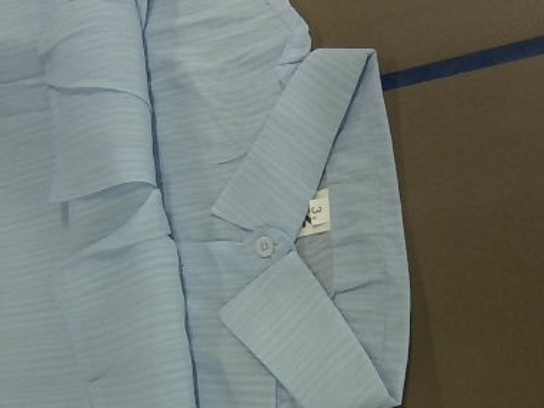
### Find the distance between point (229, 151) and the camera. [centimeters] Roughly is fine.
42 centimeters.

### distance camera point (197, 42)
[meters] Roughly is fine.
0.45 meters.

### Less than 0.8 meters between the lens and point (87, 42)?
Yes.

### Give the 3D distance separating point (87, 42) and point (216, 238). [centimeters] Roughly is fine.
18 centimeters.

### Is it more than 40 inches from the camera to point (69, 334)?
No.

